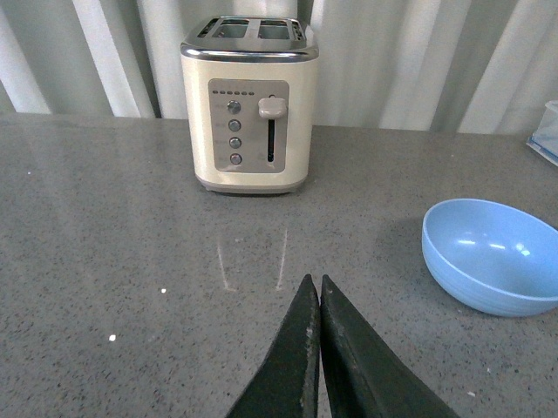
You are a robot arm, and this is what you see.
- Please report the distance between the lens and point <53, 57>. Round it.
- Approx. 62 cm.
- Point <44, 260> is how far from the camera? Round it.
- Approx. 35 cm.
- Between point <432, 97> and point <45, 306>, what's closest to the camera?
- Point <45, 306>.
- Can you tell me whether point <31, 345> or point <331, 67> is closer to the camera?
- Point <31, 345>.
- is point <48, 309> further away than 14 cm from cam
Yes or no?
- Yes.
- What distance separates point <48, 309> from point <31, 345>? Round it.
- Approx. 4 cm.
